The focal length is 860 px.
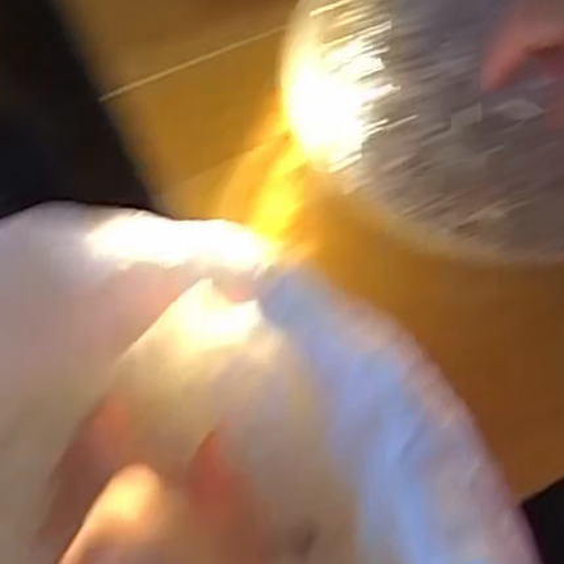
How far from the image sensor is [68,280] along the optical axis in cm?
33.1

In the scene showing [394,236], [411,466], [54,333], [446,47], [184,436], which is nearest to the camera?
[411,466]

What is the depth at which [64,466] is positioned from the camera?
0.368 metres

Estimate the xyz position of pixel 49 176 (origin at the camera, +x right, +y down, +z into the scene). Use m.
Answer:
(-0.254, -0.116, 0.959)

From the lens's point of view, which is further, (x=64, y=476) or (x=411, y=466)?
(x=64, y=476)

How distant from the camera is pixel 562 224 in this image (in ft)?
1.431

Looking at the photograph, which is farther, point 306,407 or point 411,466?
point 306,407

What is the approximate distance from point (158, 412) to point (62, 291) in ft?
0.238

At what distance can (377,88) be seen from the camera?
47.9cm

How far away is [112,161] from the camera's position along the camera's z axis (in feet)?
3.232

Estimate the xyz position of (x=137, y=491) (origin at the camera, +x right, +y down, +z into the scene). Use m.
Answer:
(-0.051, 0.074, 0.317)

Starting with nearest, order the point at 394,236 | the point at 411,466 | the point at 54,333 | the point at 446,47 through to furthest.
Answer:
the point at 411,466 < the point at 54,333 < the point at 394,236 < the point at 446,47

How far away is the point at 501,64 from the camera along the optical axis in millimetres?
427

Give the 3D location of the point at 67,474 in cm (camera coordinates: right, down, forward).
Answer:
(-8.7, 7.8, 36.8)

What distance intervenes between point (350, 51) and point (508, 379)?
8.05 inches

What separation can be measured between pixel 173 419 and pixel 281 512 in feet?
0.204

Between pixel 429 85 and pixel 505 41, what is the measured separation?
0.220ft

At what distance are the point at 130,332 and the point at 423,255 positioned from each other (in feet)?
0.480

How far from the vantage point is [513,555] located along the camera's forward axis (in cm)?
30.2

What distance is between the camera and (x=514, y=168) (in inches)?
17.91

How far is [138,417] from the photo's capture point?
372 mm

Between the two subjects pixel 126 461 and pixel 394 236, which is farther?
pixel 394 236

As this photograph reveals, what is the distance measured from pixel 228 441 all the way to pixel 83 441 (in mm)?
60
